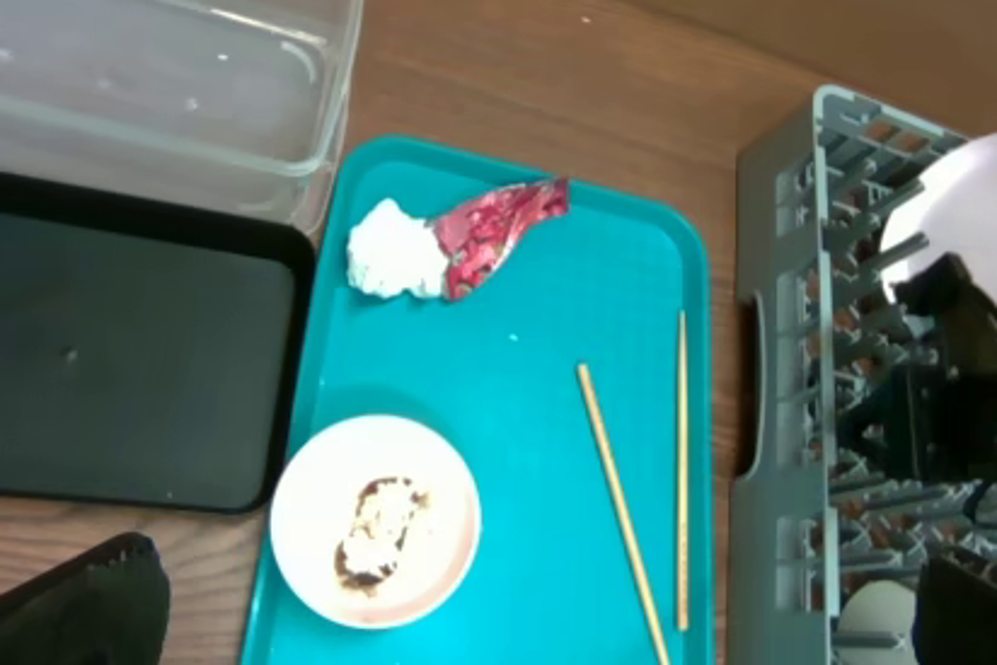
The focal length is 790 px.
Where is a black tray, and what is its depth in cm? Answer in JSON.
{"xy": [35, 332], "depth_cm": 46.7}
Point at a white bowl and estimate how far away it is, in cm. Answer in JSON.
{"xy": [373, 446], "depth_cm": 48.6}
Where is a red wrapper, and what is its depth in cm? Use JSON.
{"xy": [480, 228], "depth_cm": 56.0}
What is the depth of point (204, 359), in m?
0.496
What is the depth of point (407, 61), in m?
0.637
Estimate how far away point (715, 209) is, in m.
0.695
